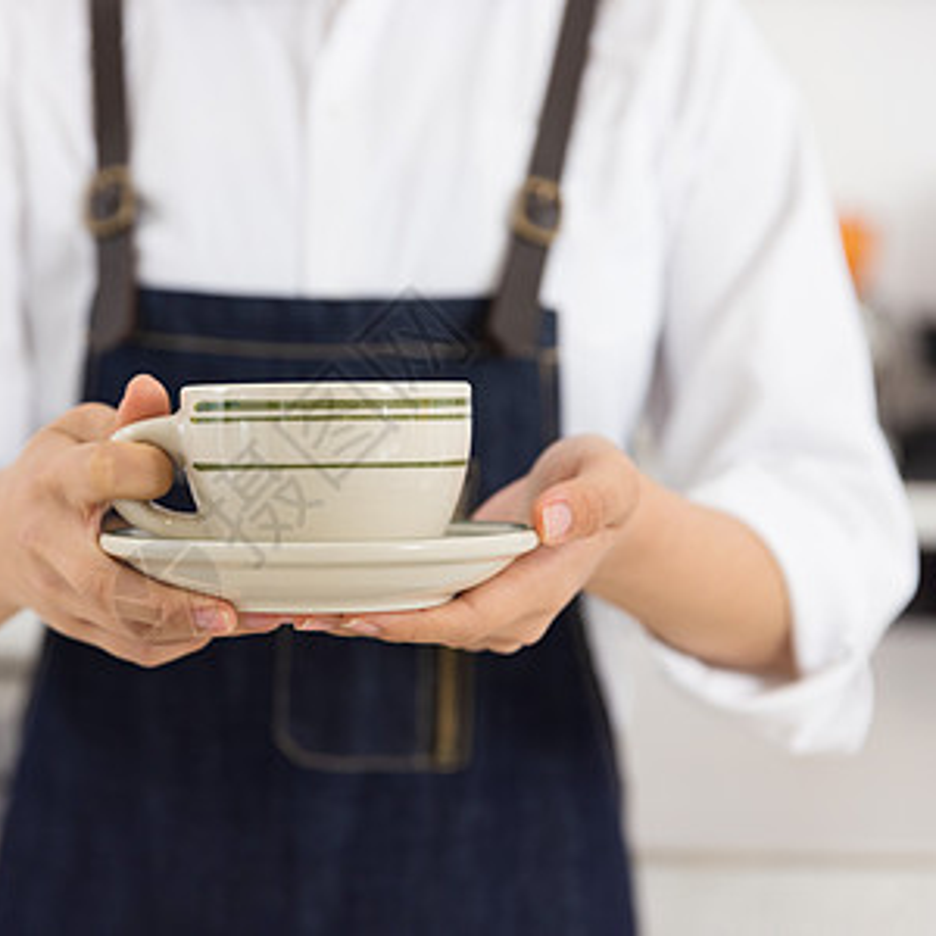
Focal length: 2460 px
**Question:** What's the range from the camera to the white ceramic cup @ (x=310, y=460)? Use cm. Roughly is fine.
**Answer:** ~84 centimeters

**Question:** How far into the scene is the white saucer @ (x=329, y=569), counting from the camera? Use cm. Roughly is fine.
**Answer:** ~83 centimeters

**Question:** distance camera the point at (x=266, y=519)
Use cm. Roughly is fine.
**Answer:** ~85 centimeters

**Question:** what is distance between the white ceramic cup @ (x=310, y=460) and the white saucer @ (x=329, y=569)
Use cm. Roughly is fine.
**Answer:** ~4 centimeters

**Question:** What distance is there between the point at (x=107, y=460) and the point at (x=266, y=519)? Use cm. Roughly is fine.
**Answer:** ~7 centimeters

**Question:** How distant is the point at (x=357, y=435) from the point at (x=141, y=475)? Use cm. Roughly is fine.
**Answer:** ~8 centimeters

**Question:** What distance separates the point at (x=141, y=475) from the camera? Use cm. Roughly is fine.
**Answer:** ~88 centimeters

